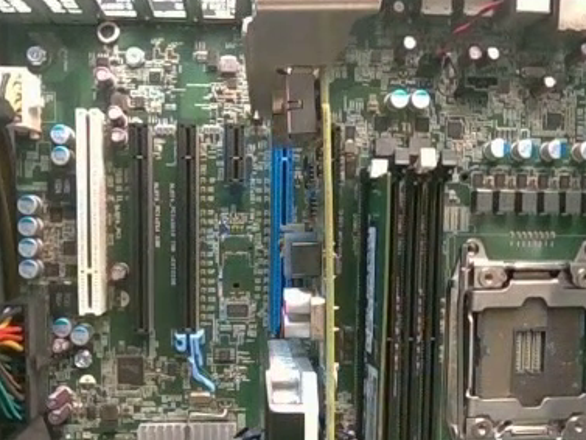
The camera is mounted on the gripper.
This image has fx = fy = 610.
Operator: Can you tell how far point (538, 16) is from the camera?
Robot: 10.2 in
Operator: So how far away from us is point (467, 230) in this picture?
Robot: 11.1 in
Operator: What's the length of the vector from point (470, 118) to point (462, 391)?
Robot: 4.9 in
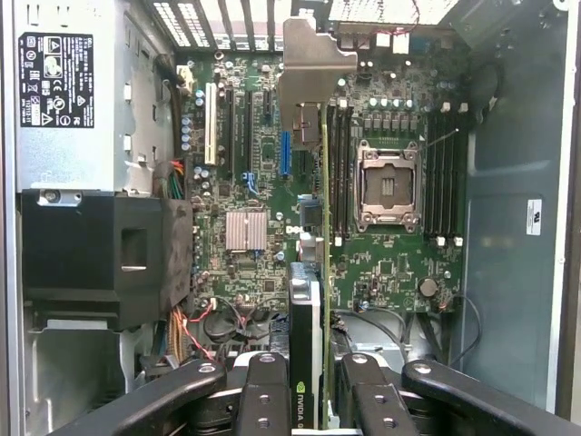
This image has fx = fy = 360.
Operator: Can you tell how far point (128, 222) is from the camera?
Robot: 10.1 in
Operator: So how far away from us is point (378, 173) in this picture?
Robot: 15.6 in
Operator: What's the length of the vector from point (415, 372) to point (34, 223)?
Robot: 10.3 in
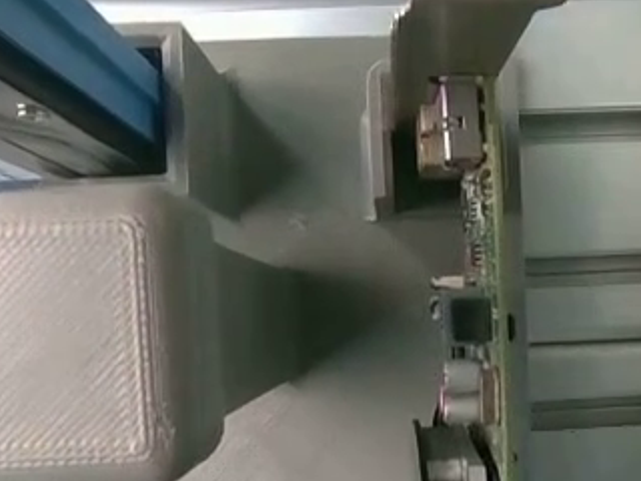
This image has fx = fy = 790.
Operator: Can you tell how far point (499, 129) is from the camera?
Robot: 5.3 in
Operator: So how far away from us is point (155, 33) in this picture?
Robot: 7.2 in
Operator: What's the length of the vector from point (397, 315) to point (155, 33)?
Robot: 3.5 in
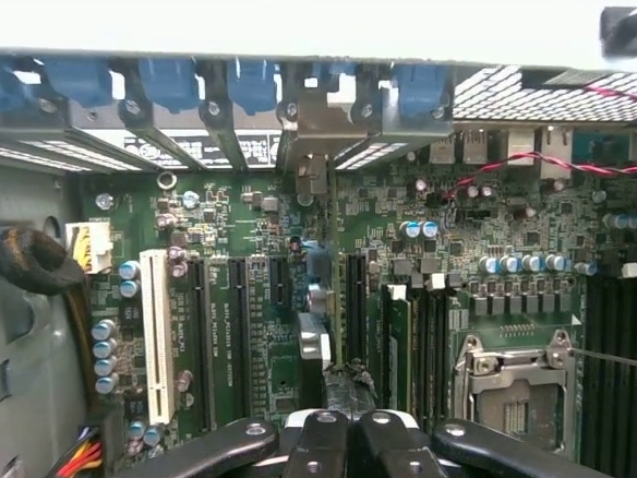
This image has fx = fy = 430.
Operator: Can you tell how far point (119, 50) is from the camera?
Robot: 2.9 in
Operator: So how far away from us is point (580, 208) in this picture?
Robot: 9.7 in
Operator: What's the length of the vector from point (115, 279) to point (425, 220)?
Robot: 6.5 in
